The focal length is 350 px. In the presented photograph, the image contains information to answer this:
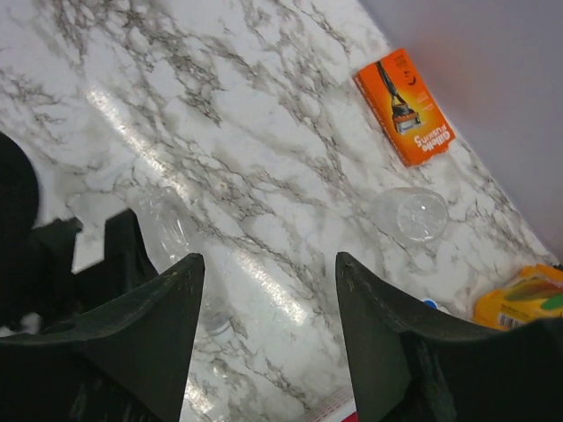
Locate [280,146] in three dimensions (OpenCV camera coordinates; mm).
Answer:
(-2, -99, 537)

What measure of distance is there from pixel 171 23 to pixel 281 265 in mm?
393

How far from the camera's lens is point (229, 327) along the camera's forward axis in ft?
1.618

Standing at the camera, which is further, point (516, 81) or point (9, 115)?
point (516, 81)

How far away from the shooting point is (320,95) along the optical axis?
56.1 centimetres

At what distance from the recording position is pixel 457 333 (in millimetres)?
64

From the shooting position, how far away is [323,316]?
527 mm

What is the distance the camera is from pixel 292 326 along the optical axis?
0.514 meters

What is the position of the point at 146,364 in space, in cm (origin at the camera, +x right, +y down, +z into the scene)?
(-3.3, 3.8, 8.5)

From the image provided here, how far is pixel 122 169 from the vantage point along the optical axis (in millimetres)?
481

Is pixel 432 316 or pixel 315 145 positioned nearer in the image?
pixel 432 316

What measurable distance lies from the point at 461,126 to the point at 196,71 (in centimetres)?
45.7

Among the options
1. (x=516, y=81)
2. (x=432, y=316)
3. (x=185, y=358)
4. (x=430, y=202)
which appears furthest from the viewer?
(x=430, y=202)

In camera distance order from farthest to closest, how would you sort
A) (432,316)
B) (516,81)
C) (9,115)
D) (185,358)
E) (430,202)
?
(430,202) > (516,81) > (9,115) > (185,358) > (432,316)

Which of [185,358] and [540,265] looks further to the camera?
[540,265]

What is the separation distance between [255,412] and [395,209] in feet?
1.224

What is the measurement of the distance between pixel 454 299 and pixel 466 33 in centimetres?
41.3

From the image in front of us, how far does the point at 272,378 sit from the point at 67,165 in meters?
0.407

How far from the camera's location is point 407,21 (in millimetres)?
557

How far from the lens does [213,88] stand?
0.521m

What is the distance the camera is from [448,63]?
0.550 metres

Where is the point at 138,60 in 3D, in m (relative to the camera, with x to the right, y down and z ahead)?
(-0.204, -0.215, 0.500)

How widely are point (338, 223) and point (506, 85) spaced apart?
315mm
